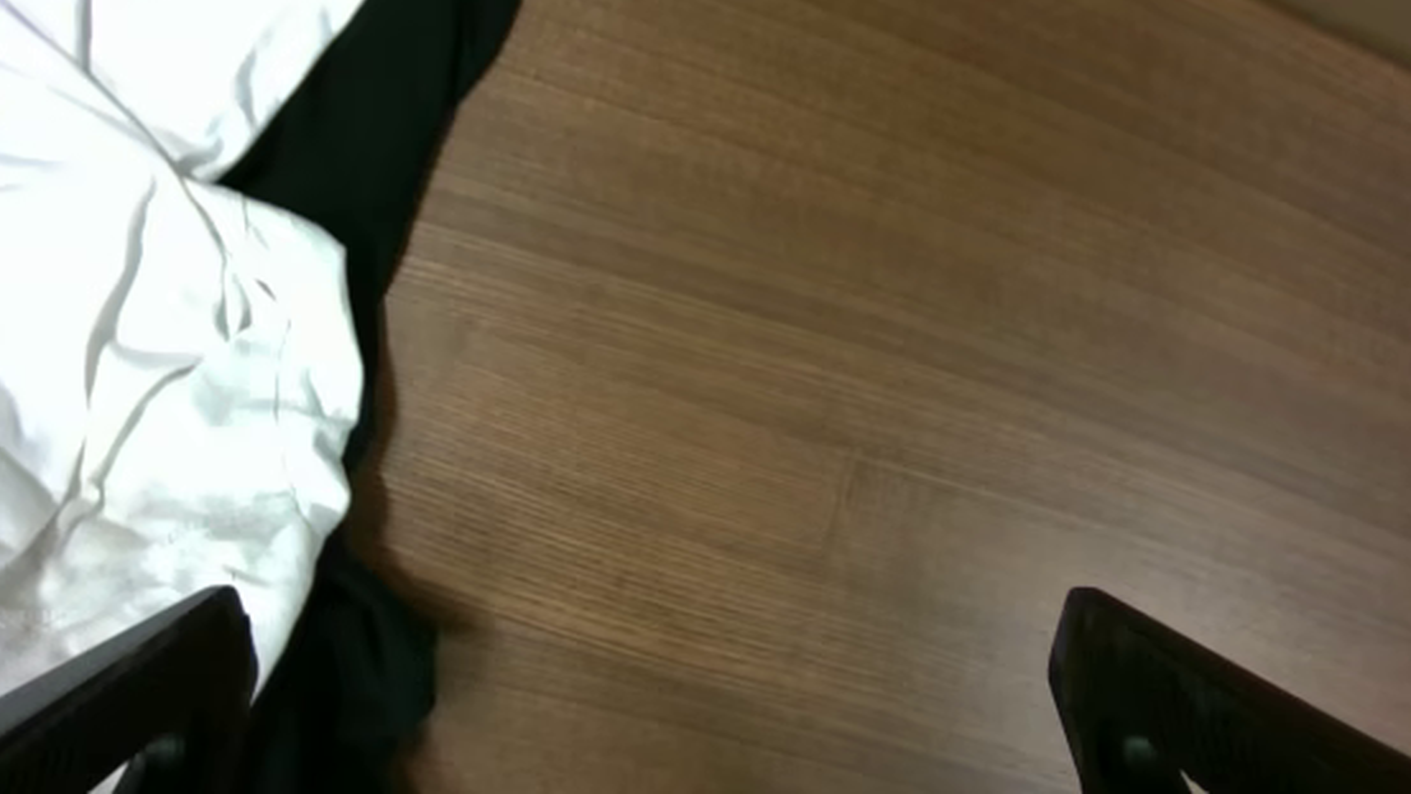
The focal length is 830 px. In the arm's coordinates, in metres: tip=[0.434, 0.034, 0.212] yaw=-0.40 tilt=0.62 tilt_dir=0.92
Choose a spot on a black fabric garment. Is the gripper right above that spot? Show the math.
Black fabric garment: at (394, 105)
Going straight down, the gripper lands at: (549, 507)
Offset right in the image ≈ -0.064 m
Offset up in the image ≈ 0.150 m
Image right, in the arm's axes = (cos(yaw), sin(yaw)) = (cos(-0.40), sin(-0.40)) = (0.921, -0.389)
Image up, in the arm's axes = (-sin(yaw), cos(yaw)) = (0.389, 0.921)
Move = offset right × image right + offset up × image up = -0.064 × (0.921, -0.389) + 0.150 × (0.389, 0.921) = (-0.001, 0.163) m
New position = tip + move = (0.434, 0.034) + (-0.001, 0.163) = (0.433, 0.197) m
Distance to move = √((-0.001)² + 0.163²) = 0.163 m
Lined up (within 0.02 m)? 0.163 ≥ 0.02, so no
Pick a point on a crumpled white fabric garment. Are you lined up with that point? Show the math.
Crumpled white fabric garment: at (72, 259)
Going straight down, the gripper lands at: (549, 507)
Offset right in the image ≈ -0.155 m
Offset up in the image ≈ 0.079 m
Image right, in the arm's axes = (cos(yaw), sin(yaw)) = (cos(-0.40), sin(-0.40)) = (0.921, -0.389)
Image up, in the arm's axes = (-sin(yaw), cos(yaw)) = (0.389, 0.921)
Move = offset right × image right + offset up × image up = -0.155 × (0.921, -0.389) + 0.079 × (0.389, 0.921) = (-0.112, 0.133) m
New position = tip + move = (0.434, 0.034) + (-0.112, 0.133) = (0.322, 0.167) m
Distance to move = √((-0.112)² + 0.133²) = 0.174 m
Lined up (within 0.02 m)? 0.174 ≥ 0.02, so no
